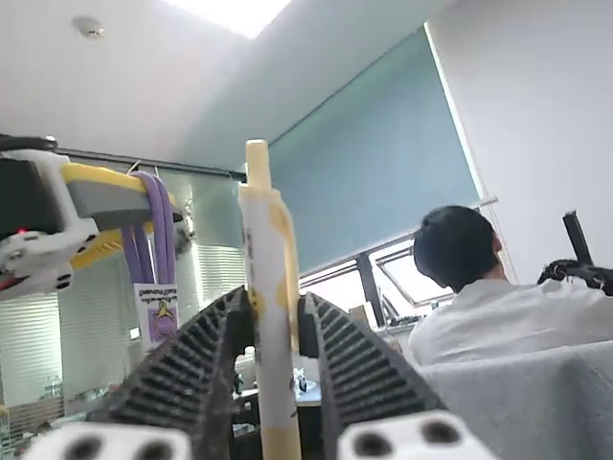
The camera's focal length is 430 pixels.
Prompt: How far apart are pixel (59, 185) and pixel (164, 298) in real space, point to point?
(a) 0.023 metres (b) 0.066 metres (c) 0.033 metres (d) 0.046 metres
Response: (b)

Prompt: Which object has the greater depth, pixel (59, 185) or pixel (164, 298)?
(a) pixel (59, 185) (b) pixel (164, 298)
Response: (b)

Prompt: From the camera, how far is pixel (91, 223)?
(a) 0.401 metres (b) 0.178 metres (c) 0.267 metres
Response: (b)

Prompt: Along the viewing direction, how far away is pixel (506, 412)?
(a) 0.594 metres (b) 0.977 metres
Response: (a)

